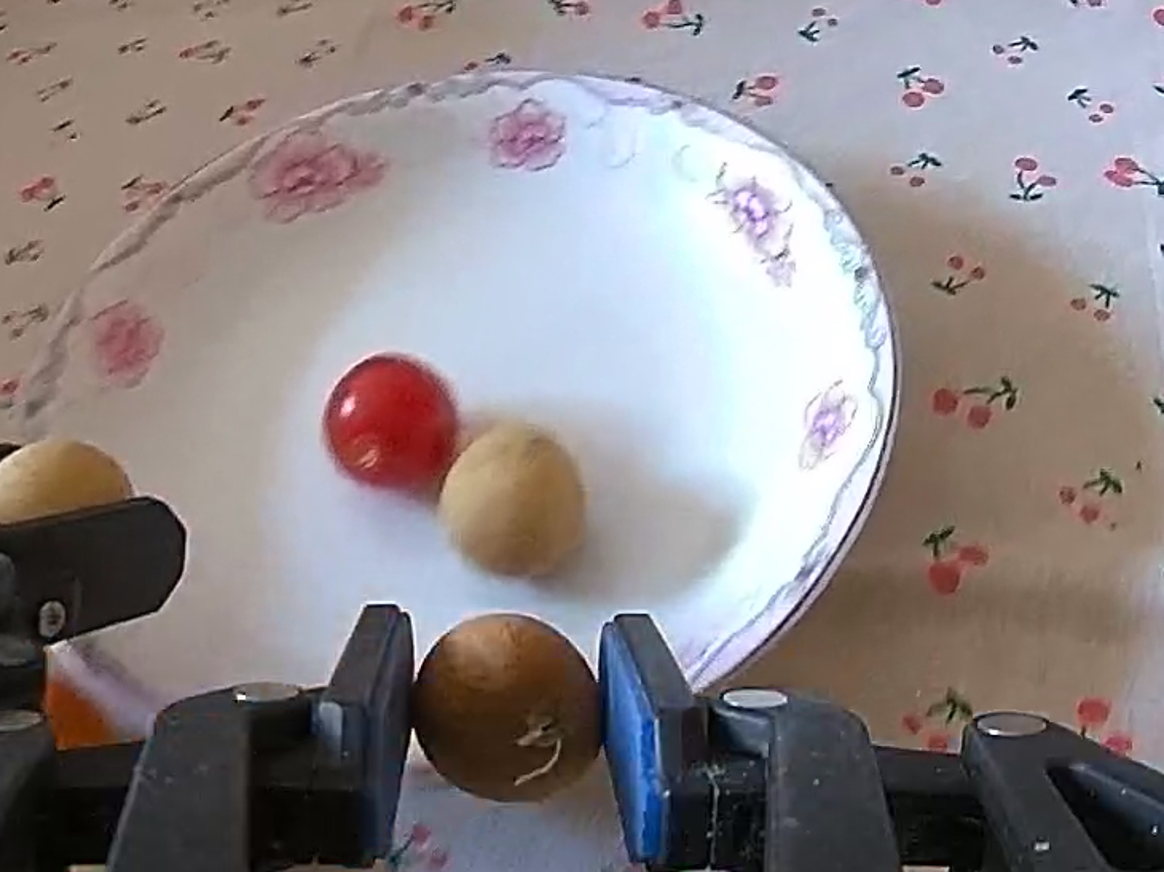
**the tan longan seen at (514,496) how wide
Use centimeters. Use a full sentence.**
The real-world width of the tan longan seen at (514,496) is close to 3cm.

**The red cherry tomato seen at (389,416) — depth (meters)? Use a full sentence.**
Seen from the camera, the red cherry tomato seen at (389,416) lies at a depth of 0.23m.

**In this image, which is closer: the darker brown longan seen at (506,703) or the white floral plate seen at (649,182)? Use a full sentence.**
From the camera's viewpoint, the closer of the darker brown longan seen at (506,703) and the white floral plate seen at (649,182) is the darker brown longan.

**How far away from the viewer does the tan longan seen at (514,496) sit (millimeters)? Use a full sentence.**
From where the picture was taken, the tan longan seen at (514,496) is about 215mm away.

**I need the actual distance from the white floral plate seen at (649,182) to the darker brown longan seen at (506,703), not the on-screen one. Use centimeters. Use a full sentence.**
The distance from the white floral plate seen at (649,182) to the darker brown longan seen at (506,703) is 17cm.

